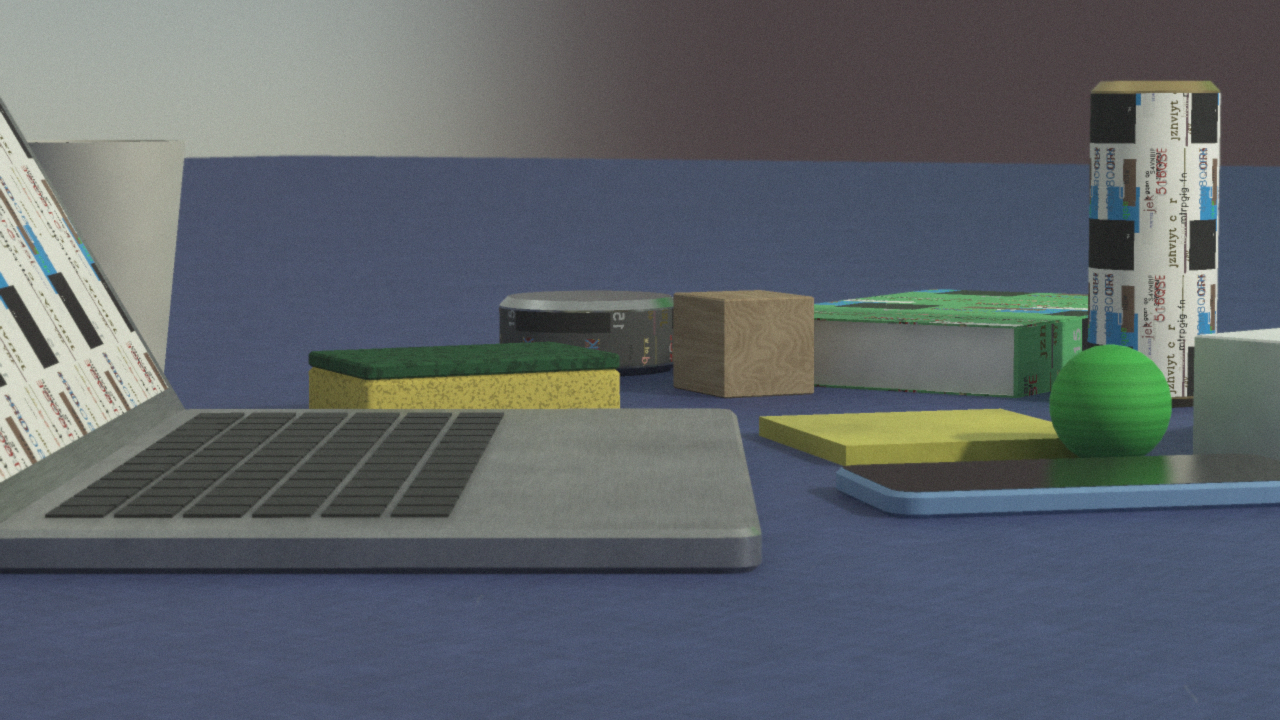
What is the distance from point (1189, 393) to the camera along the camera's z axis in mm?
1184

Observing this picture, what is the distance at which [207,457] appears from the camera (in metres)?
0.92

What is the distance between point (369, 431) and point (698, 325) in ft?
0.94

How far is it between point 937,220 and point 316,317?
151.2cm

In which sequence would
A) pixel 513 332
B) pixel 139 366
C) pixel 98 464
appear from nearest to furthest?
pixel 98 464, pixel 139 366, pixel 513 332

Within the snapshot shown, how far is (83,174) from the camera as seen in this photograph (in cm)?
113.7

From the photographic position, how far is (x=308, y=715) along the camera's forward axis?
0.59 m

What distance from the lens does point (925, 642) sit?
670mm

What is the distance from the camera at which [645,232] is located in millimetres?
2844

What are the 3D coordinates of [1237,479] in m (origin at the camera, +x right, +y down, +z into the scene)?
(0.186, 0.037, 0.896)

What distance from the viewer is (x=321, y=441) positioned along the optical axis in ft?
3.19

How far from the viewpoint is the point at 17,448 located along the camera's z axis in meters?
0.83

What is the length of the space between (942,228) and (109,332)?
1.96 meters

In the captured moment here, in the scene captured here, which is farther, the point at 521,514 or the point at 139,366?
the point at 139,366

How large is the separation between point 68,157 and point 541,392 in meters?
0.21

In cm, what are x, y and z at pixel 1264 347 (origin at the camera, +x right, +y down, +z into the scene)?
(21.6, -0.4, 99.5)

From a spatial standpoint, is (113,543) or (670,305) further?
(670,305)
